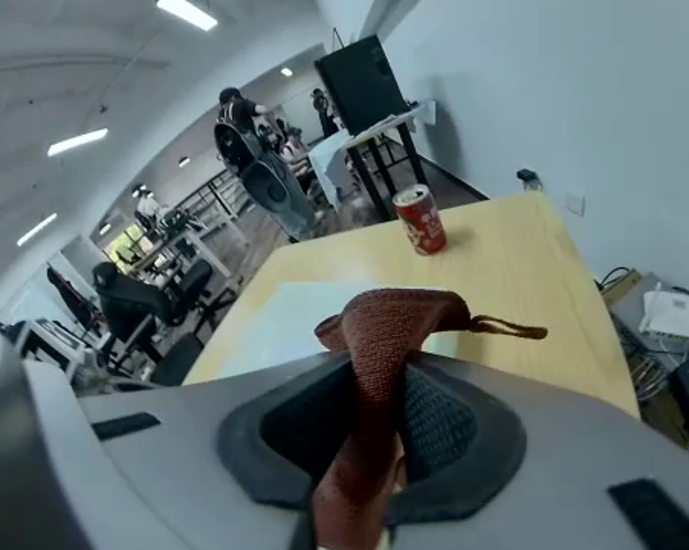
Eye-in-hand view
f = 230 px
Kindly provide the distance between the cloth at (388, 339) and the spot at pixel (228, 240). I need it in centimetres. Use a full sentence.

Taking depth into account, the cloth at (388, 339) and the spot at pixel (228, 240) are 453 centimetres apart.

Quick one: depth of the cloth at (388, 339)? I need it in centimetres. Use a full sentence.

From where the picture was taken, the cloth at (388, 339) is about 9 centimetres away.

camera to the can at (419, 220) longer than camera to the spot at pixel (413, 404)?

yes

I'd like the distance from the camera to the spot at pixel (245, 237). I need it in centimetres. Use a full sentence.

The spot at pixel (245, 237) appears at a camera distance of 355 centimetres.

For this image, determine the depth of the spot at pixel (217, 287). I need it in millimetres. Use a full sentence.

Along the camera's viewing axis, the spot at pixel (217, 287) is 2745 millimetres out.

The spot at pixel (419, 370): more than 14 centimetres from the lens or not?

no

